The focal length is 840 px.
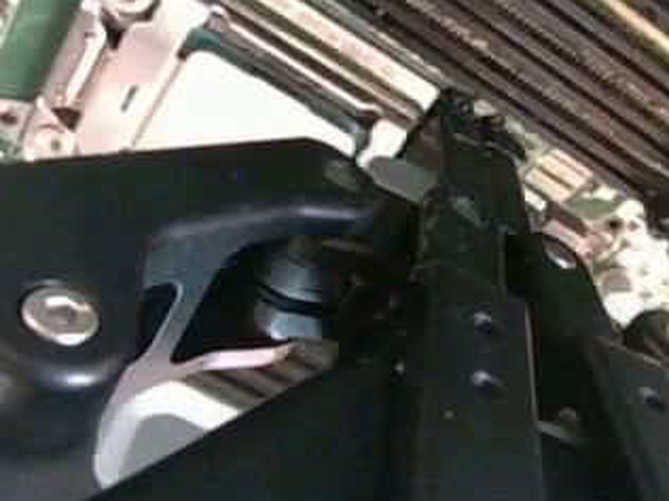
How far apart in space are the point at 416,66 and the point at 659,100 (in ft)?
0.159

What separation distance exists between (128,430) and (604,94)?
6.20 inches

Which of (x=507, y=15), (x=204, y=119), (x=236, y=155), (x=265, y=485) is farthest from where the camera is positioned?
(x=204, y=119)

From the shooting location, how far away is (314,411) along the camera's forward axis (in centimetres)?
7.9

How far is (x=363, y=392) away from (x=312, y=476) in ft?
0.043

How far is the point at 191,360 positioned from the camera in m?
0.103

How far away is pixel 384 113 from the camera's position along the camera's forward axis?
172 millimetres

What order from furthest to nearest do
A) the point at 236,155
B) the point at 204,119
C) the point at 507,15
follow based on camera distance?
the point at 204,119, the point at 507,15, the point at 236,155

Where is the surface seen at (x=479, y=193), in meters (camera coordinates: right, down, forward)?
(0.023, -0.009, 0.130)

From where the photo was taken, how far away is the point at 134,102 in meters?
0.177

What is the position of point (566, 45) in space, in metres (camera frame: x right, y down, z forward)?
(0.045, -0.040, 0.157)

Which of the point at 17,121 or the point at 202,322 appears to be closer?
the point at 202,322

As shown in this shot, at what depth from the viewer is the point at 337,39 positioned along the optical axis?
164 millimetres

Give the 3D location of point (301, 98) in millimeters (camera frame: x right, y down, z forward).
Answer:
(-6, -31, 171)

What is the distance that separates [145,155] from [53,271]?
24 mm

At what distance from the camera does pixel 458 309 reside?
9.1cm

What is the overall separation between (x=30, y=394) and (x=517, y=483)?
0.040 metres

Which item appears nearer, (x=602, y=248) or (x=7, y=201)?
(x=7, y=201)

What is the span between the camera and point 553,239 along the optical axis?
0.129m

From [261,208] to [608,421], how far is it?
0.147ft

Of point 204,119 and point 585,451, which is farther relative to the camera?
point 204,119

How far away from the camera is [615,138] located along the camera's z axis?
6.62 inches

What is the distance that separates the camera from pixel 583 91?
16.2 centimetres
